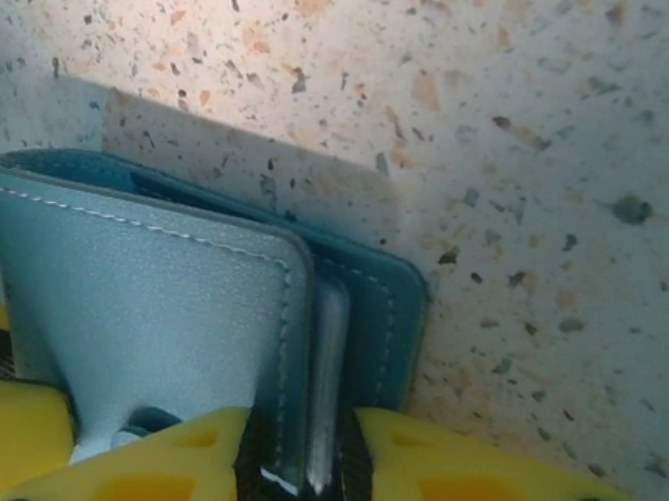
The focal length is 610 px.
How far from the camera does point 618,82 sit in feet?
0.21

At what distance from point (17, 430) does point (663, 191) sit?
0.10 meters

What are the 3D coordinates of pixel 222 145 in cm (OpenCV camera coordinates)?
(-1.8, -1.7, 9.8)

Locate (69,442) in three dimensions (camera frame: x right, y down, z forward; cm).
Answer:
(-5.1, 3.7, 11.6)

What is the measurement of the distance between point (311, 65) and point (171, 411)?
6.1cm

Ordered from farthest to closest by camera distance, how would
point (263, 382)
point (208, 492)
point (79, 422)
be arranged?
1. point (79, 422)
2. point (263, 382)
3. point (208, 492)

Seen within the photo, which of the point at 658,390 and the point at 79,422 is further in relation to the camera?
the point at 79,422

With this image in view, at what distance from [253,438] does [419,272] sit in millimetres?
34

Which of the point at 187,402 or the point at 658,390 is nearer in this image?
the point at 658,390

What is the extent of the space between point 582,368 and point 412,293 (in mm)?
23

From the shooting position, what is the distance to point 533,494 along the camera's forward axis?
0.221 ft

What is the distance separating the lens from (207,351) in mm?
94

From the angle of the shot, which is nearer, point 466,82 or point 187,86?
point 466,82

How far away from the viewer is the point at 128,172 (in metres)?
0.11

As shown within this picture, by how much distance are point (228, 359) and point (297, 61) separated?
4.5 centimetres

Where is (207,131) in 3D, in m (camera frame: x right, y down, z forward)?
(-0.021, -0.020, 0.099)

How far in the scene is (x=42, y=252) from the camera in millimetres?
106

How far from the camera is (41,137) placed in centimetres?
12.5

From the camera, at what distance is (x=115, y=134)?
11.2cm

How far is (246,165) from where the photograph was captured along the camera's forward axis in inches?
3.81

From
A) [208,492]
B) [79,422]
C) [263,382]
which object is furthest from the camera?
[79,422]

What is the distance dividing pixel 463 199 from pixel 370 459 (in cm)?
3.4

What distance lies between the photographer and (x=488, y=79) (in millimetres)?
72
